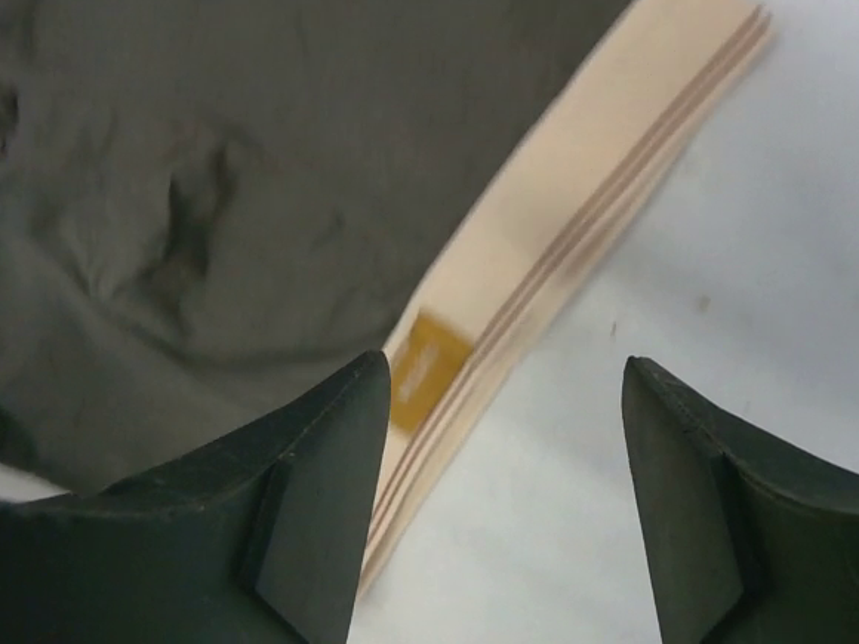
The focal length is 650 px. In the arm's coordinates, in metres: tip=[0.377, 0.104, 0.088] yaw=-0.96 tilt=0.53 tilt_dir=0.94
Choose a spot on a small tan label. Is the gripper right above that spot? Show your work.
Small tan label: pixel (431, 356)
Spot straight below the gripper: (547, 262)
Gap right in the image ~ -0.043 m
Gap up in the image ~ -0.040 m
Image right, in the arm's axes = (cos(yaw), sin(yaw)) = (cos(-0.96), sin(-0.96)) = (0.574, -0.819)
Image up, in the arm's axes = (-sin(yaw), cos(yaw)) = (0.819, 0.574)
Move = gap right * image right + gap up * image up = -0.043 * (0.574, -0.819) + (-0.040) * (0.819, 0.574) = (-0.057, 0.012) m
Target = tip + move = (0.377, 0.104) + (-0.057, 0.012) = (0.320, 0.116) m
Distance to move = sqrt((-0.057)**2 + 0.012**2) = 0.058 m
Lined up (within 0.02 m)? 0.058 >= 0.02, so no
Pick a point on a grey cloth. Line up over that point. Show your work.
Grey cloth: pixel (274, 92)
Spot straight below the gripper: (547, 262)
Gap right in the image ~ -0.092 m
Gap up in the image ~ 0.055 m
Image right, in the arm's axes = (cos(yaw), sin(yaw)) = (cos(-0.96), sin(-0.96)) = (0.574, -0.819)
Image up, in the arm's axes = (-sin(yaw), cos(yaw)) = (0.819, 0.574)
Move = gap right * image right + gap up * image up = -0.092 * (0.574, -0.819) + 0.055 * (0.819, 0.574) = (-0.008, 0.107) m
Target = tip + move = (0.377, 0.104) + (-0.008, 0.107) = (0.369, 0.211) m
Distance to move = sqrt((-0.008)**2 + 0.107**2) = 0.107 m
Lined up before the move (within 0.02 m)? 0.107 >= 0.02, so no
